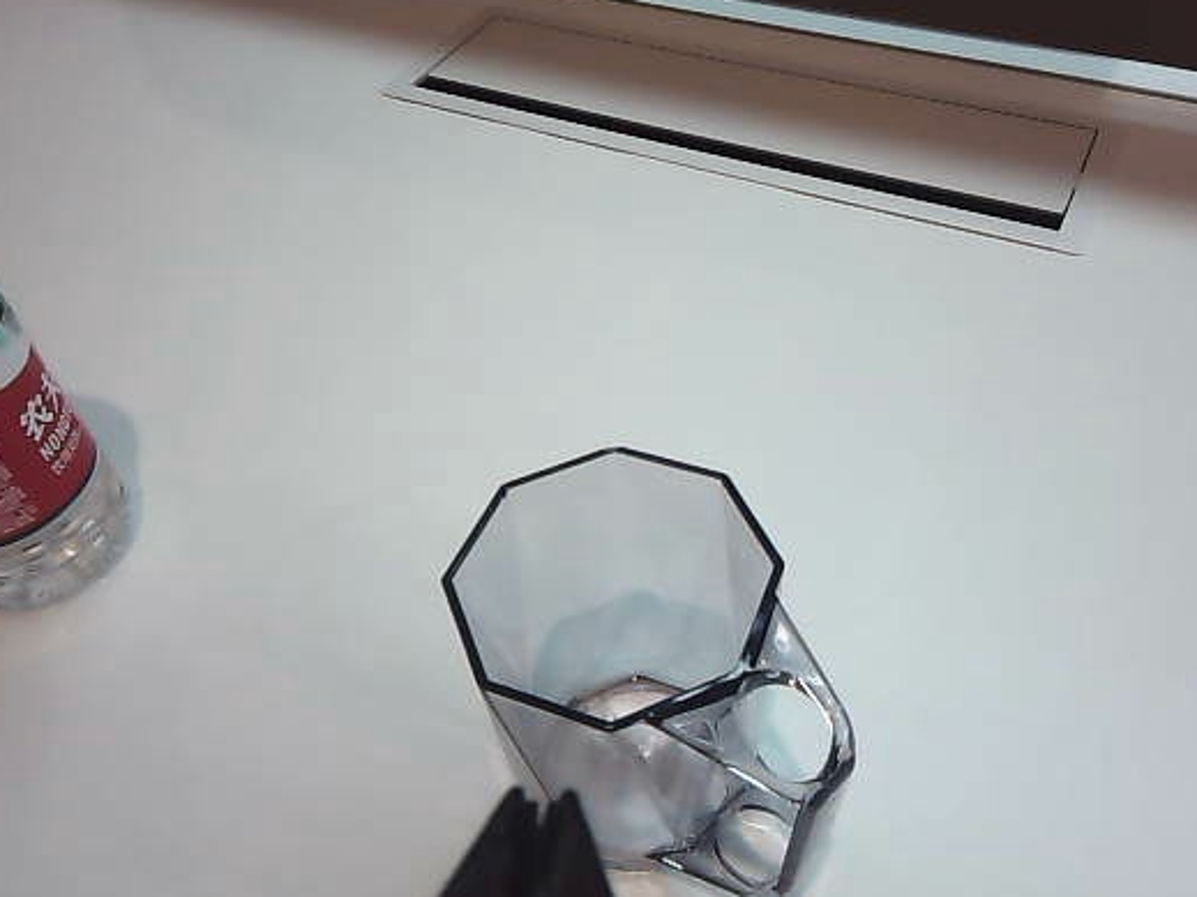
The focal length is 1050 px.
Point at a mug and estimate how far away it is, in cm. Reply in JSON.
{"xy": [635, 651], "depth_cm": 33.1}
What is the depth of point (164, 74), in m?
0.647
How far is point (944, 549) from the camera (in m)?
0.376
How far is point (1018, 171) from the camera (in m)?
0.532
